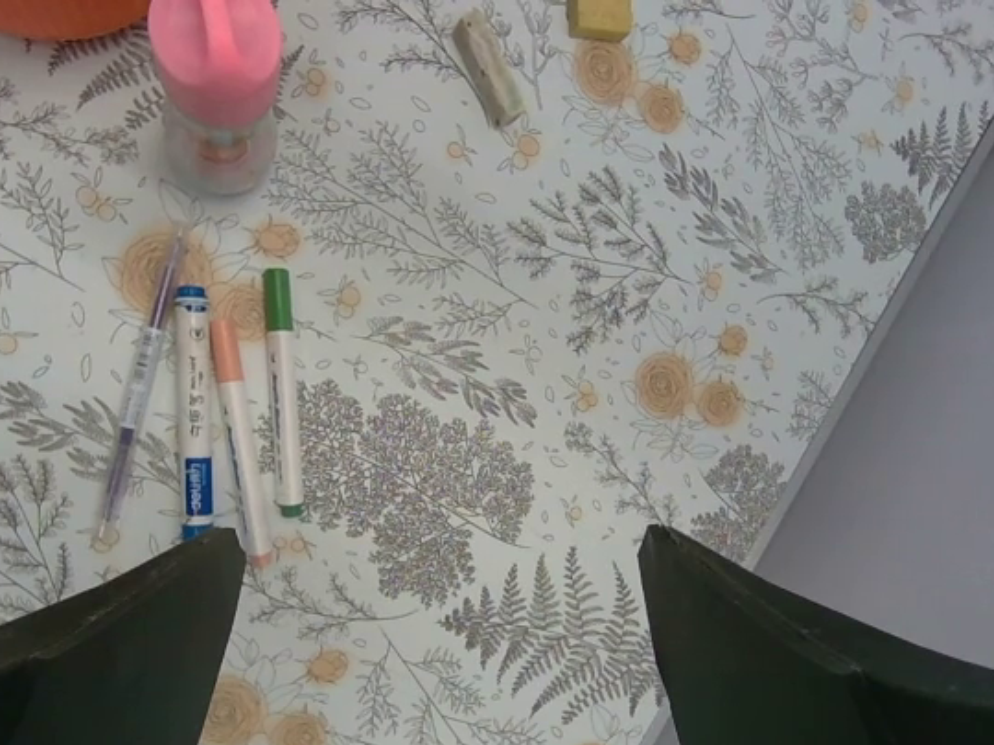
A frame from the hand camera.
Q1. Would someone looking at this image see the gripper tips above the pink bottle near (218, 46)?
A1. No.

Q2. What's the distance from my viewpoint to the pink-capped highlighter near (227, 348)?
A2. 14 inches.

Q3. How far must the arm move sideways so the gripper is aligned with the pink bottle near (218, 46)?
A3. Left by 3 inches.

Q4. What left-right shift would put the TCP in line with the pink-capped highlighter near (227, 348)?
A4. Left by 4 inches.

